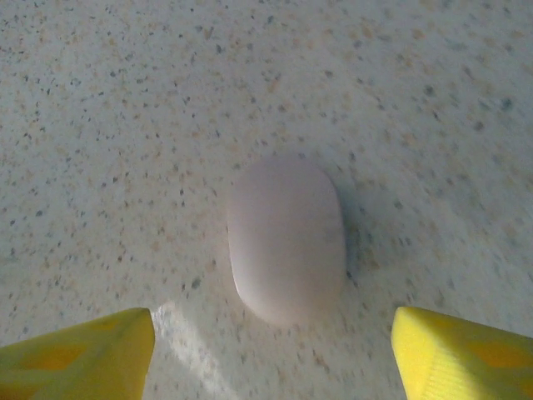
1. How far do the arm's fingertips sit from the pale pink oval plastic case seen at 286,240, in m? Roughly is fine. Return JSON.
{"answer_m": 0.03}
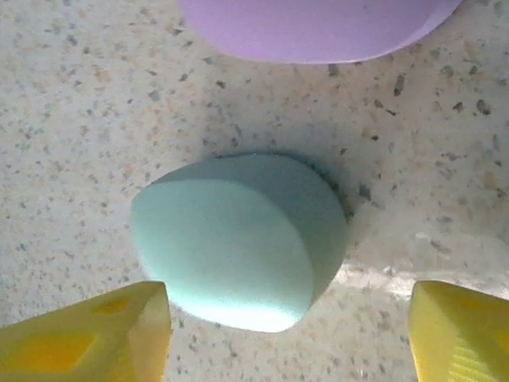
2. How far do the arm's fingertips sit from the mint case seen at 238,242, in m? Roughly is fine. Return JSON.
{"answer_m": 0.02}
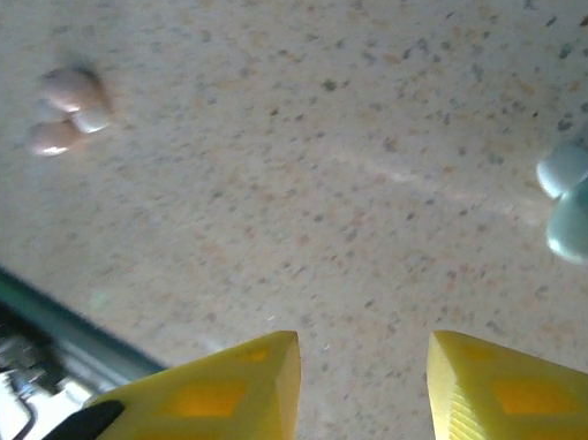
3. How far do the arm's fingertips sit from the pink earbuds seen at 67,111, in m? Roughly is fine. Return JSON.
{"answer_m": 0.16}
